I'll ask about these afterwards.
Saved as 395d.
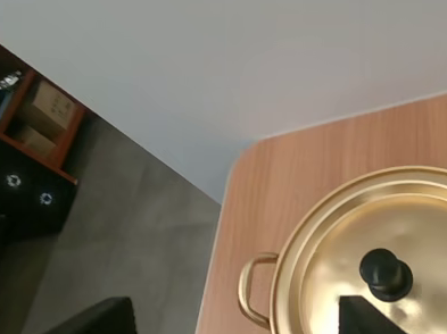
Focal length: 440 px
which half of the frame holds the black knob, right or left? right
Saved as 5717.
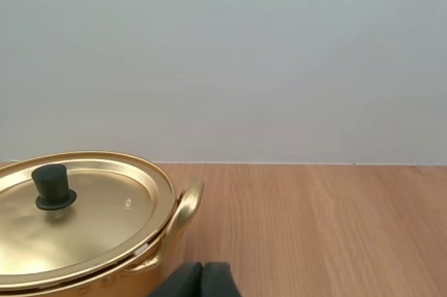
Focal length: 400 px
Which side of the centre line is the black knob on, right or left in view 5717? left
